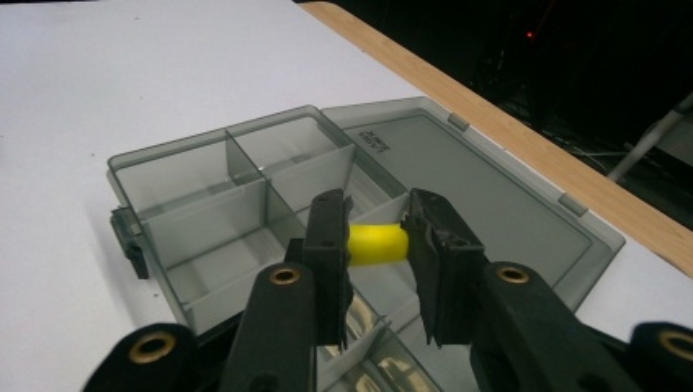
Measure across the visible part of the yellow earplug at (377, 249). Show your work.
Real size ≈ 1.0 cm
Opposite edges: (377, 224), (377, 263)
Size in the image = 263 - 224 = 39 px
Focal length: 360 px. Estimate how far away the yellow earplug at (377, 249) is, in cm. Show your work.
Depth = focal length × real size / size in the image = 360 × 1.0 / 39 = 9.2 cm
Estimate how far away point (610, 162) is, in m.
1.577
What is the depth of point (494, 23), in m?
1.314
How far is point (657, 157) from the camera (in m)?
1.581
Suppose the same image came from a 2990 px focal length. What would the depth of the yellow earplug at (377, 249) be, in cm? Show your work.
Depth = focal length × real size / size in the image = 2990 × 1.0 / 39 = 76.7 cm
